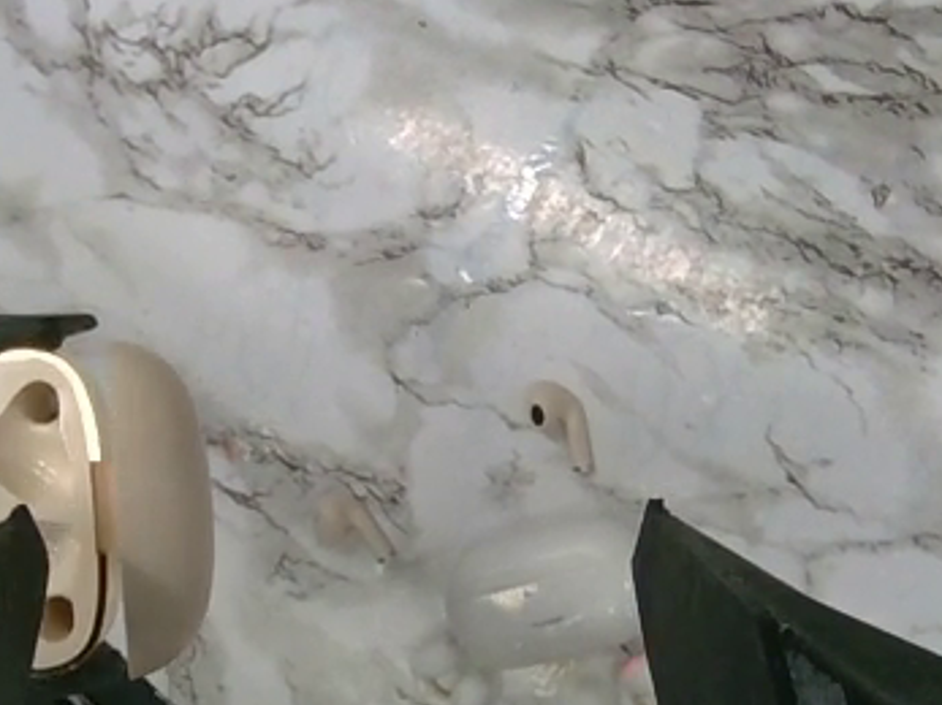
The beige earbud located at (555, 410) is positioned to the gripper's right.
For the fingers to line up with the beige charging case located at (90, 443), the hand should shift 4.0 cm to the left.
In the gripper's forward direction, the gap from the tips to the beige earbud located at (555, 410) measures 13.4 cm.
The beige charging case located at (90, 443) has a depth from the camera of 17.1 cm.
